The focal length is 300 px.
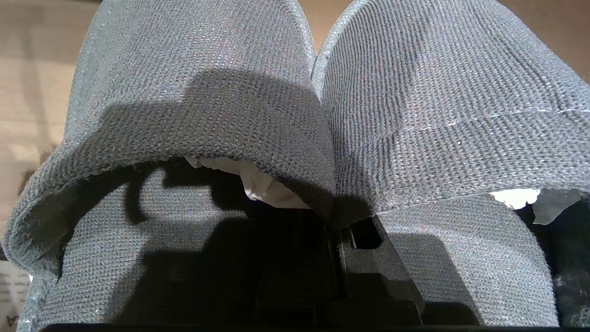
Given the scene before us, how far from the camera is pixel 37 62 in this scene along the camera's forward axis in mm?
573

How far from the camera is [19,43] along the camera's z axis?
0.57 meters

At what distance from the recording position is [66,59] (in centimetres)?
57.4

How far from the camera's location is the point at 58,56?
57.3 cm

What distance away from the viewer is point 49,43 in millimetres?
573

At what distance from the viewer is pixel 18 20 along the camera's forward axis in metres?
0.57

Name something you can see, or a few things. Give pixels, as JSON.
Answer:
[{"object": "slippers", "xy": [295, 115]}]

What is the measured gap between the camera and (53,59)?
0.57 metres

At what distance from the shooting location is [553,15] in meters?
0.58
